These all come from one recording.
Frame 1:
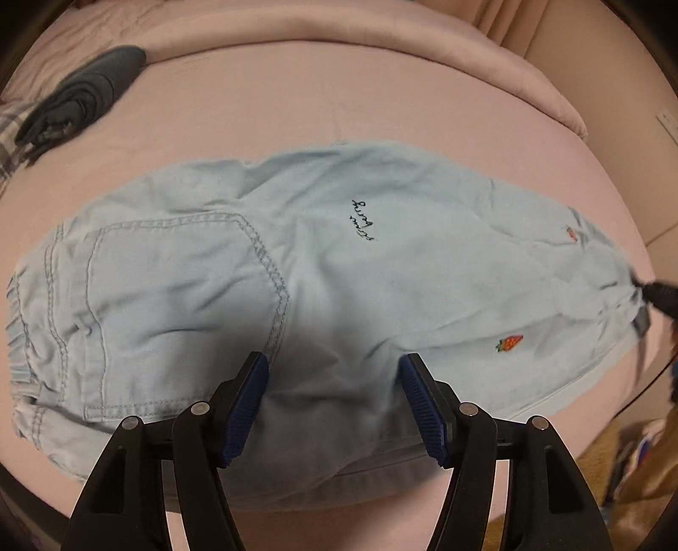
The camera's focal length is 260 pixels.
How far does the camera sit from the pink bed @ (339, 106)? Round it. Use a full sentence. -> In this image, the depth of the pink bed @ (339, 106) is roughly 22 cm.
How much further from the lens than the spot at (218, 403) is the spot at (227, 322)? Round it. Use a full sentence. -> The depth gap between the spot at (218, 403) and the farther spot at (227, 322) is 4 cm.
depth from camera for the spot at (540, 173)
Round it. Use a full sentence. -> The image puts the spot at (540, 173) at a depth of 25 cm.
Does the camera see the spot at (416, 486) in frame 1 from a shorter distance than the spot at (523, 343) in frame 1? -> yes
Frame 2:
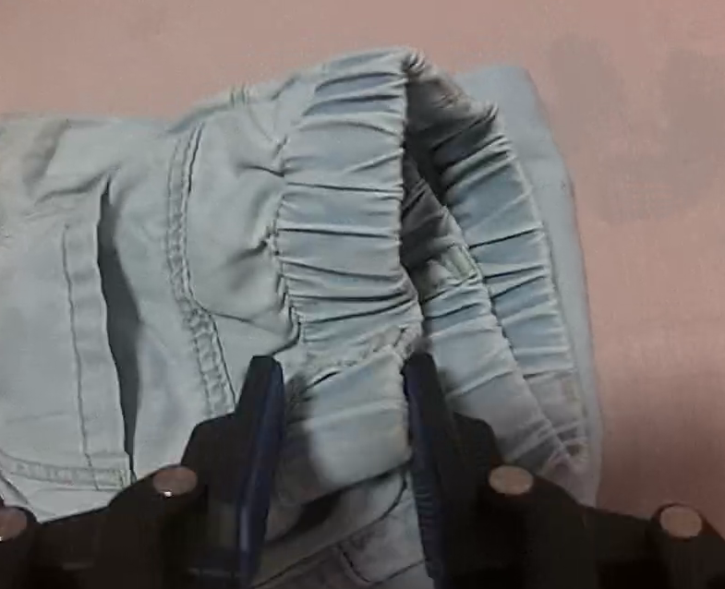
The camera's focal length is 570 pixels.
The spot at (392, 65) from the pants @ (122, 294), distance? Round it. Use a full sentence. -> Measured point to point, the spot at (392, 65) and the pants @ (122, 294) are 10 cm apart.
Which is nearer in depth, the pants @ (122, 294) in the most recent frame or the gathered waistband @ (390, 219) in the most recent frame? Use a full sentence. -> Of the pants @ (122, 294) in the most recent frame and the gathered waistband @ (390, 219) in the most recent frame, the lower depth value goes to the gathered waistband.
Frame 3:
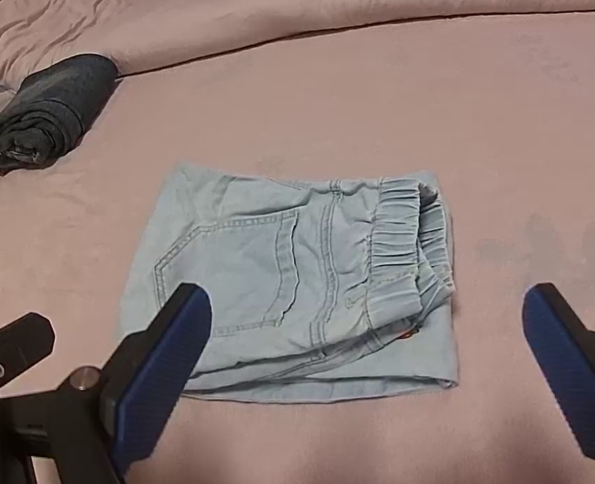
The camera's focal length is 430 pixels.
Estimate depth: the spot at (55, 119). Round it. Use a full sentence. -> The spot at (55, 119) appears at a camera distance of 55 cm.
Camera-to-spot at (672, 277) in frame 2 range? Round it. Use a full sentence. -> The spot at (672, 277) in frame 2 sits 15 cm from the camera.
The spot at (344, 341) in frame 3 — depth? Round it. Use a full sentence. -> The image puts the spot at (344, 341) in frame 3 at a depth of 24 cm.
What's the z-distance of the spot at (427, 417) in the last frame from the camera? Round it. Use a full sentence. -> The spot at (427, 417) in the last frame sits 23 cm from the camera.
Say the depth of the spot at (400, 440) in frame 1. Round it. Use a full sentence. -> The camera is separated from the spot at (400, 440) in frame 1 by 11 cm.
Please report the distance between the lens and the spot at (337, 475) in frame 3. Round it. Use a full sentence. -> Seen from the camera, the spot at (337, 475) in frame 3 lies at a depth of 22 cm.
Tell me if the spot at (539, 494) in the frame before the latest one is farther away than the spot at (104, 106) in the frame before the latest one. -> no
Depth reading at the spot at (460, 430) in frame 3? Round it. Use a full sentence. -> From where the picture was taken, the spot at (460, 430) in frame 3 is about 22 cm away.
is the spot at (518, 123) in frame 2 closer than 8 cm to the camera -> no
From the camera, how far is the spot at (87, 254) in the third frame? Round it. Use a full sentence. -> Measured from the camera, the spot at (87, 254) in the third frame is 43 cm away.
